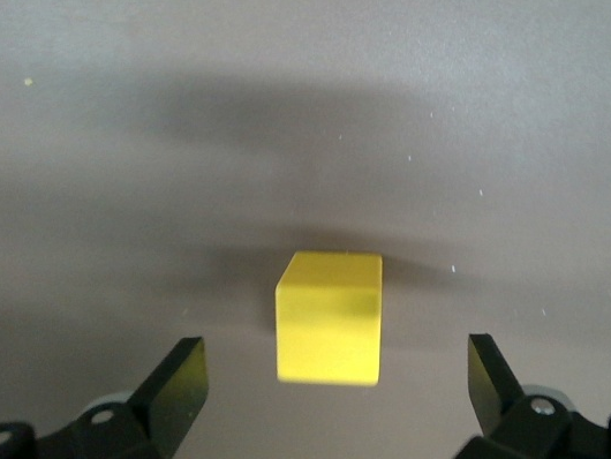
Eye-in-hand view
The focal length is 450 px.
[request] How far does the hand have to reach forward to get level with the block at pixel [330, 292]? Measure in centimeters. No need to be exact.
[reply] 4 cm forward.
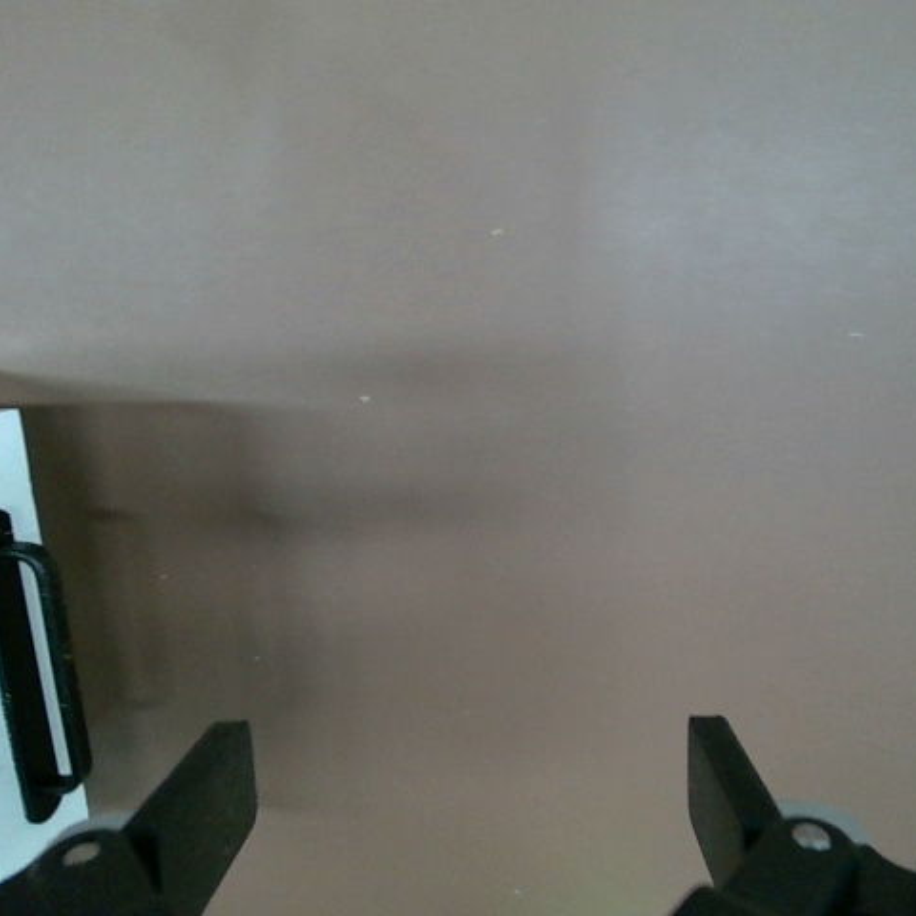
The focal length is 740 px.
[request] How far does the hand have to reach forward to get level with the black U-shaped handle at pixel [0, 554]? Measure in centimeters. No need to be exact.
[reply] 26 cm forward.
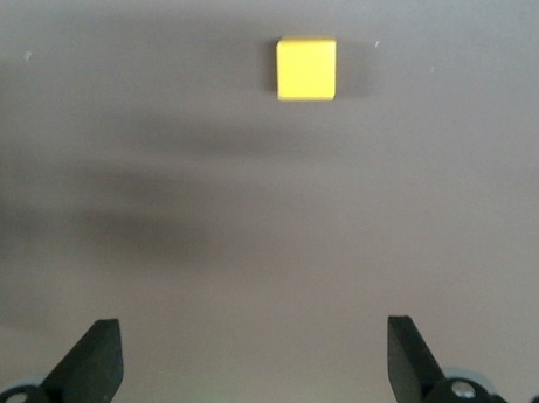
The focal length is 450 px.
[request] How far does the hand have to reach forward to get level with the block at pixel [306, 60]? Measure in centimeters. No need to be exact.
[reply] 24 cm forward.
